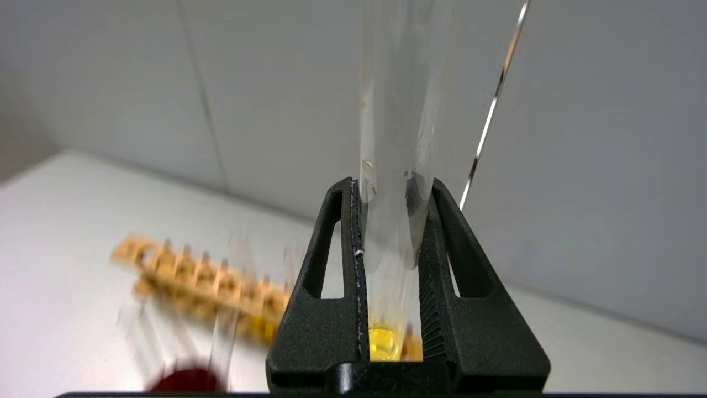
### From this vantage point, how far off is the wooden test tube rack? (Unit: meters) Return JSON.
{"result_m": 0.41}

